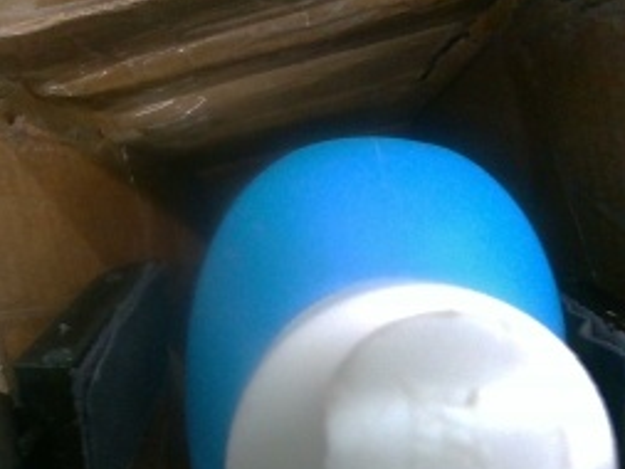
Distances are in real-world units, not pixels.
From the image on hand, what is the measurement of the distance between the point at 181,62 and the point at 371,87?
0.061m

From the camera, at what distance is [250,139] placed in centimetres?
17.4

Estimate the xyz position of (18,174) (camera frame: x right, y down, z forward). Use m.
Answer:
(-0.049, -0.010, 0.087)

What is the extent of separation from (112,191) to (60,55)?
1.69 inches

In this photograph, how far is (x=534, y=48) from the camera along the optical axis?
10.6 centimetres

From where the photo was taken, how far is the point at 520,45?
0.110 metres

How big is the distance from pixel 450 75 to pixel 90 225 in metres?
0.100

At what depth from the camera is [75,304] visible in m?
0.079

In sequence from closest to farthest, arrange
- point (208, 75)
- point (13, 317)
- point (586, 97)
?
point (13, 317)
point (586, 97)
point (208, 75)

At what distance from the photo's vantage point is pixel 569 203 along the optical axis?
0.106m

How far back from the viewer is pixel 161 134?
0.143m

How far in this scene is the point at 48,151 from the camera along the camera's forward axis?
0.324ft

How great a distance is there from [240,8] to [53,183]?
1.85 inches

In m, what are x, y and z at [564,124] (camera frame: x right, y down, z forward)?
(0.046, -0.020, 0.102)

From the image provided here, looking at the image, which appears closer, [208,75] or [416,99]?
[208,75]

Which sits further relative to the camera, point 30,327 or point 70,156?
point 70,156

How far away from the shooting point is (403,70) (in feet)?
0.453

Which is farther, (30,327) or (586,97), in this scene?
(586,97)

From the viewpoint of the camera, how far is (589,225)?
0.090 meters

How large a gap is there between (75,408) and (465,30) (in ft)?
0.354

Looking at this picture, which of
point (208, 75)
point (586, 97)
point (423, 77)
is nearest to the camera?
point (586, 97)

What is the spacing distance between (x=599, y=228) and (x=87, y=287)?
83 mm

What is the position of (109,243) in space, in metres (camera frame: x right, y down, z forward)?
(-0.041, 0.002, 0.105)
